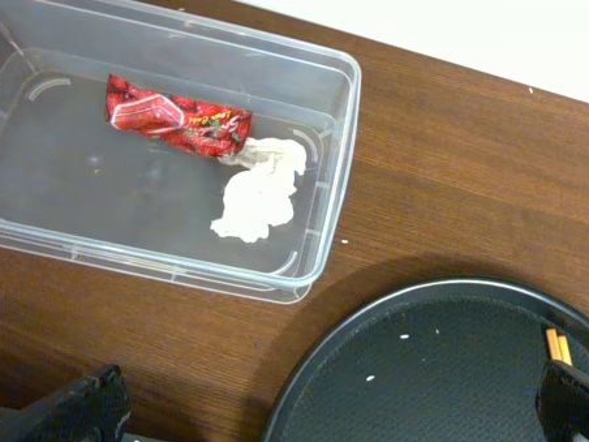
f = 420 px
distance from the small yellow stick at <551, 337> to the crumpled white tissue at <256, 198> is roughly 29.4 cm
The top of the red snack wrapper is 2.9 cm above the table.
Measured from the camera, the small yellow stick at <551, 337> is 38.4 cm away.
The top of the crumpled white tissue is 3.9 cm above the table.
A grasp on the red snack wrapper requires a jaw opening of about 4.5 cm.
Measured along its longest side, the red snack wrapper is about 13.4 cm.
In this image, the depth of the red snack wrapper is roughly 38.1 cm.
